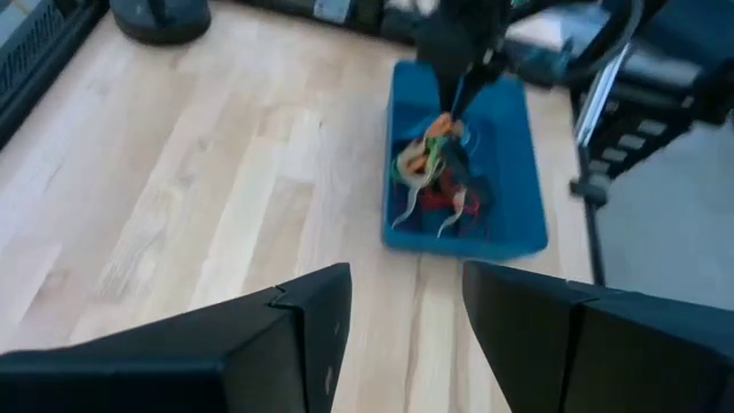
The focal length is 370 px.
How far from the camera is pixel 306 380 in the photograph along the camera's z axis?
0.236 feet

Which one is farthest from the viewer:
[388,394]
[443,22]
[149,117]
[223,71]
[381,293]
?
[223,71]

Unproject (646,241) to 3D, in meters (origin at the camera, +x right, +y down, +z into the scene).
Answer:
(1.150, 0.129, 1.530)

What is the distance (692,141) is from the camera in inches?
73.12

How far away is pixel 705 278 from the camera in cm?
150.1

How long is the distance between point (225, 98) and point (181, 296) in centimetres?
26.6

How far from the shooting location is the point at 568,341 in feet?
0.213

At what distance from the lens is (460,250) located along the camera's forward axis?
0.417m

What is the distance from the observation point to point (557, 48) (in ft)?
2.139

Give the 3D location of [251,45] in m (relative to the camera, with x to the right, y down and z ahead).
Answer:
(-0.174, -0.244, 0.545)

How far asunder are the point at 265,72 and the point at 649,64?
67.7 centimetres

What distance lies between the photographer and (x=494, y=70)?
1.143 ft

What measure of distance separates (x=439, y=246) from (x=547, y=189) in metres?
0.222

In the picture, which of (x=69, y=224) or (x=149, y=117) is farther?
(x=149, y=117)

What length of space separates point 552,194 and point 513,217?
94 mm

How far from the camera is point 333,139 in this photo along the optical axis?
498 millimetres

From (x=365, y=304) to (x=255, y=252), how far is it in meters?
0.135

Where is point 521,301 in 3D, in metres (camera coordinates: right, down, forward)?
(0.032, 0.019, 0.079)

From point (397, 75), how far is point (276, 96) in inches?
6.62

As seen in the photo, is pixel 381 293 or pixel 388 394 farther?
pixel 381 293

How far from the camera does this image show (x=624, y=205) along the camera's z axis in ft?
5.227

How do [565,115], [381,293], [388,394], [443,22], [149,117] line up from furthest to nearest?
[565,115], [149,117], [381,293], [388,394], [443,22]

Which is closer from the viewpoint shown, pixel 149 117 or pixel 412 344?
pixel 412 344
